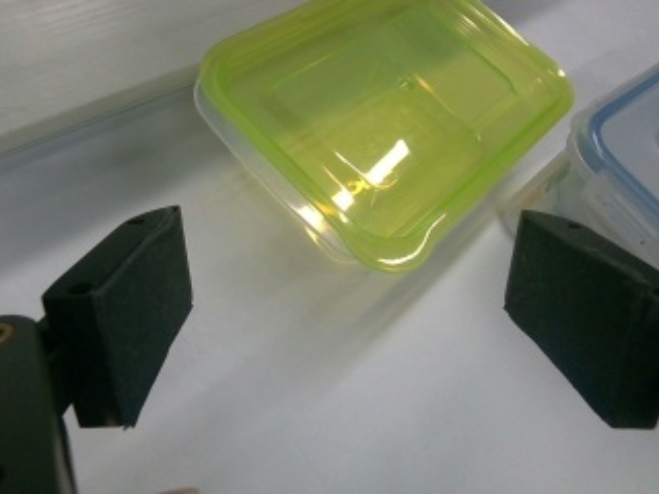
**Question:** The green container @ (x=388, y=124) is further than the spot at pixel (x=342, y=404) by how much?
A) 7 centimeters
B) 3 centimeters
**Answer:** A

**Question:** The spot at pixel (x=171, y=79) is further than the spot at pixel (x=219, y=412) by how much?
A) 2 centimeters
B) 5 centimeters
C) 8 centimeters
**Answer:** B

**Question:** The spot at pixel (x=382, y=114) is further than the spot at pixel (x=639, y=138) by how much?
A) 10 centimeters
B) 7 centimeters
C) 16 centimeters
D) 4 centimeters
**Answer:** B

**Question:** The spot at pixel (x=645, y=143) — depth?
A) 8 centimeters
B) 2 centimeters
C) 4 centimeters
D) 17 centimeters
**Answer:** D

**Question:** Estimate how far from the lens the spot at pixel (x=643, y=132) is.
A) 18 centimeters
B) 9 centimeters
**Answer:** A

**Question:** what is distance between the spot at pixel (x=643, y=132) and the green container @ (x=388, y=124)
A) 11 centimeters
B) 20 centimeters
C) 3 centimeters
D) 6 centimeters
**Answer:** A

